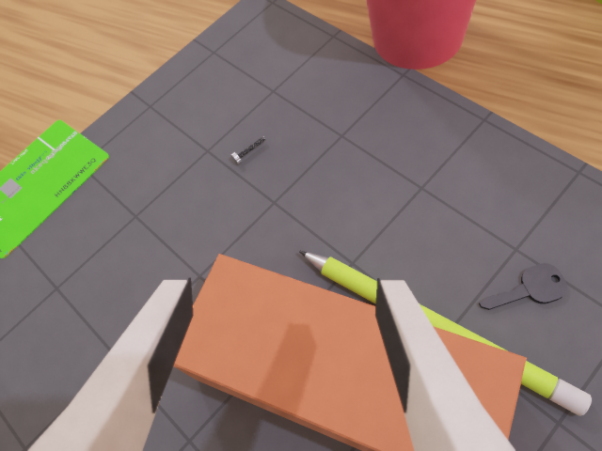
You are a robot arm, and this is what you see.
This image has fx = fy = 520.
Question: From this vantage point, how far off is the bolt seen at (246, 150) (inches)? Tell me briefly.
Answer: The bolt seen at (246, 150) sits 11.9 inches from the camera.

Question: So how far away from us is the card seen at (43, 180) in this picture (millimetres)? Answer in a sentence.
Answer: The card seen at (43, 180) has a depth from the camera of 318 millimetres.

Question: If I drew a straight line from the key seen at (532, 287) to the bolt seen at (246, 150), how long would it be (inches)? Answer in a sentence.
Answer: The key seen at (532, 287) and the bolt seen at (246, 150) sit about 6.7 inches from each other.

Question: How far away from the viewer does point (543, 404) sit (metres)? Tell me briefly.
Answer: Looking through the camera, point (543, 404) is about 0.223 metres away.

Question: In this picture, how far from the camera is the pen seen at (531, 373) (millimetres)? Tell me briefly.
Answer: The pen seen at (531, 373) sits 220 millimetres from the camera.

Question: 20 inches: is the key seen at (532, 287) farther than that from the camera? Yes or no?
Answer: no

